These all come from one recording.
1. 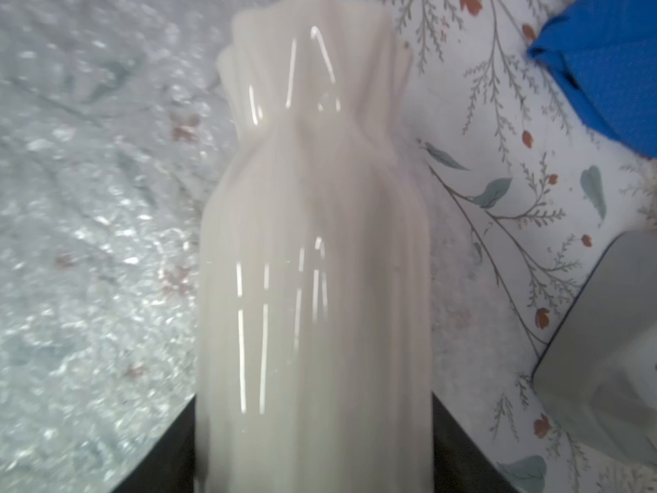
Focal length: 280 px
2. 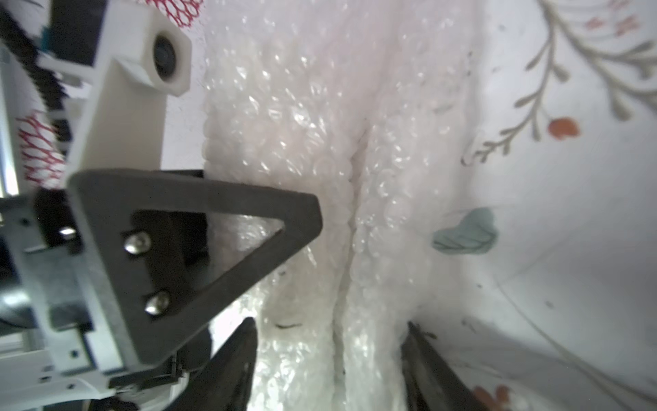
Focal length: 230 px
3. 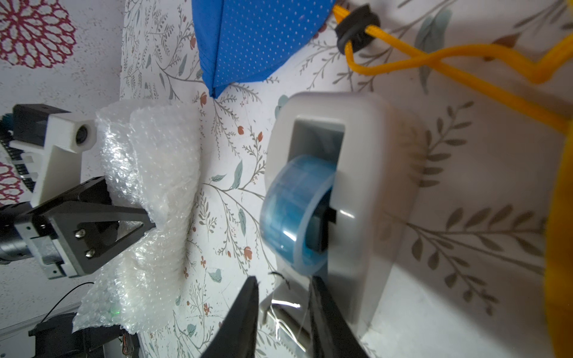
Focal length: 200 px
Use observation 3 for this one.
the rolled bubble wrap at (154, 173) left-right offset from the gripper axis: Left by 111 mm.
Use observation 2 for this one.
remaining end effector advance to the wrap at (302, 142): 30 mm.
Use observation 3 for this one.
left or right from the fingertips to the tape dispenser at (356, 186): Right.
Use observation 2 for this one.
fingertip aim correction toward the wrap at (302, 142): Left by 10 mm / up by 66 mm.
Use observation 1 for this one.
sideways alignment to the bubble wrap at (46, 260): Left by 107 mm.
